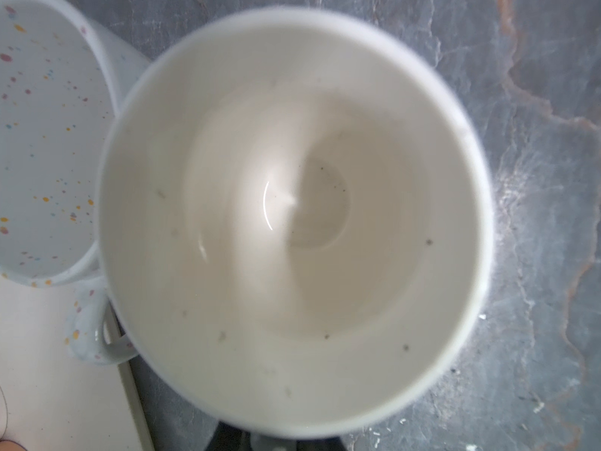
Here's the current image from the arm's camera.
Is the cream mug seen at 295,206 beyond where the jaws end up after a 8.6 cm advance along their pointing direction?
A) No
B) Yes

A

how far to strafe and how far to raise or lower to aim at the cream mug seen at 295,206
A) 1.1 cm to the right and 4.0 cm down
B) 1.1 cm to the right and 4.0 cm up

B

